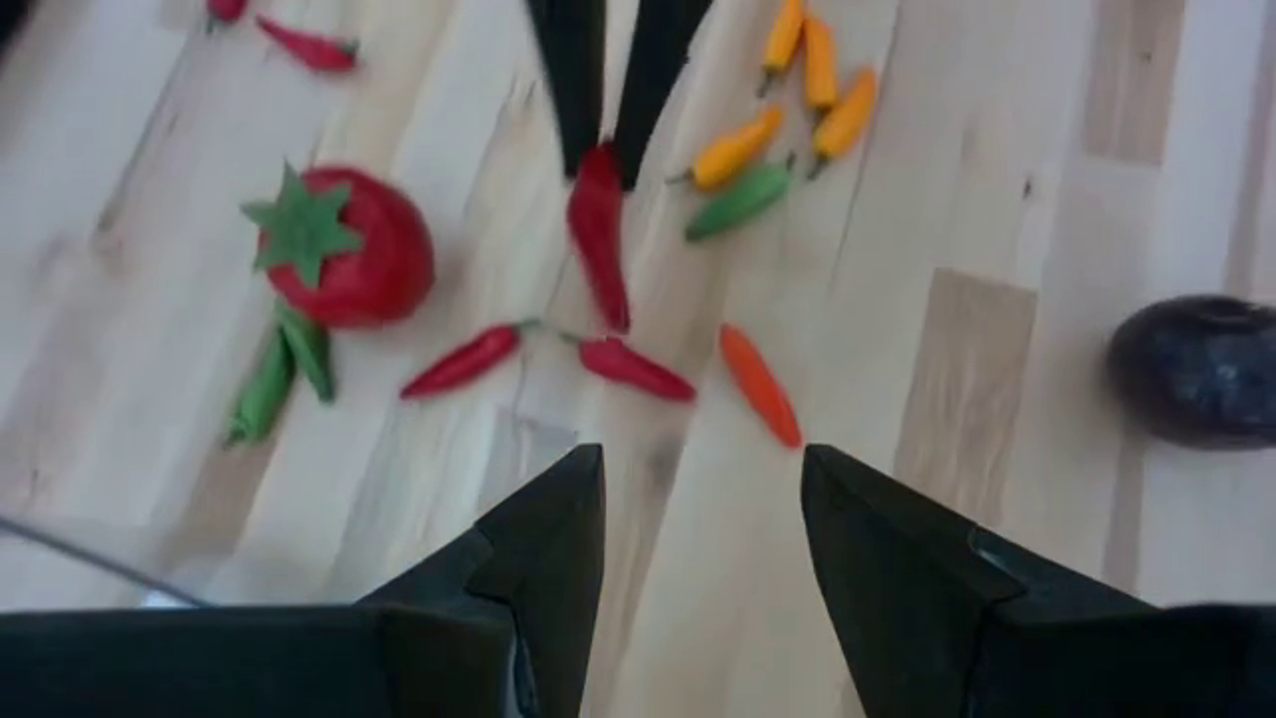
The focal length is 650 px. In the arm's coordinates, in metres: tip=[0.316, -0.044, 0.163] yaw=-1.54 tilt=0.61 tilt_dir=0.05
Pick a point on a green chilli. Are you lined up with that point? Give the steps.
Green chilli: pixel (760, 188)
Where the gripper would land, going straight down: (678, 514)
Gap right in the image ≈ 0.039 m
Gap up in the image ≈ 0.142 m
Image right, in the arm's axes = (cos(yaw), sin(yaw)) = (cos(-1.54), sin(-1.54)) = (0.031, -1.000)
Image up, in the arm's axes = (-sin(yaw), cos(yaw)) = (1.000, 0.031)
Move = gap right * image right + gap up * image up = 0.039 * (0.031, -1.000) + 0.142 * (1.000, 0.031) = (0.143, -0.035) m
Target = tip + move = (0.316, -0.044) + (0.143, -0.035) = (0.459, -0.079) m
Length of the move = sqrt(0.143^2 + (-0.035)^2) = 0.147 m
Lined up (within 0.02 m)? 0.147 >= 0.02, so no
